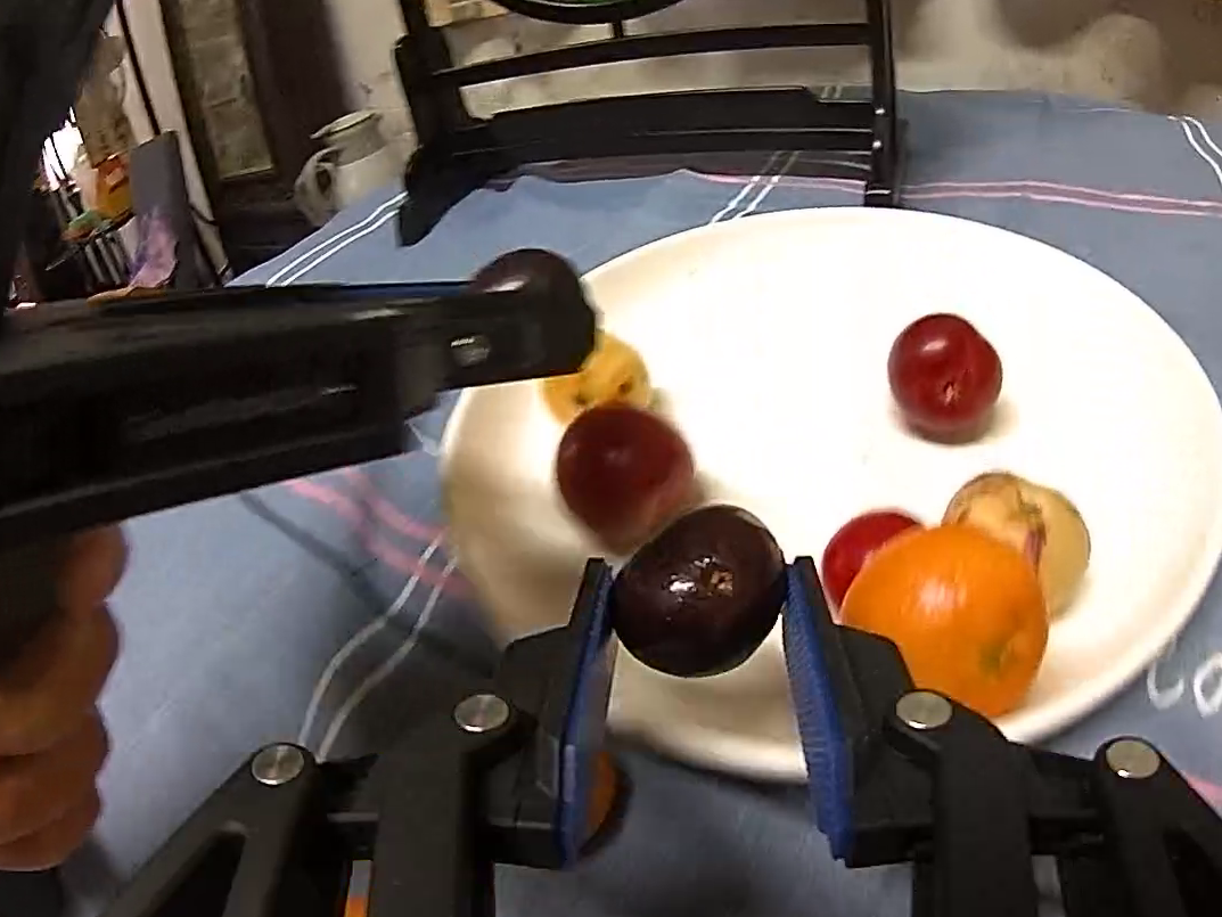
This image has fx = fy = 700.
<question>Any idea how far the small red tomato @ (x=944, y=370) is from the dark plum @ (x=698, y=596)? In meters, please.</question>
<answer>0.13 meters</answer>
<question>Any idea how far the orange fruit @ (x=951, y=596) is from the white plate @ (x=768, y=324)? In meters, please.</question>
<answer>0.18 meters</answer>
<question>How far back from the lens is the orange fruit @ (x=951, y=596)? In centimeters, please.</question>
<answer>13 centimeters</answer>
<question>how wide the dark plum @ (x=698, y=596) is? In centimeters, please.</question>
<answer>3 centimeters</answer>
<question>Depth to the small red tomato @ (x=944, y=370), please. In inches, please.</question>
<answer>8 inches</answer>
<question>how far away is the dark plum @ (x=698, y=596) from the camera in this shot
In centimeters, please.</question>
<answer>11 centimeters</answer>
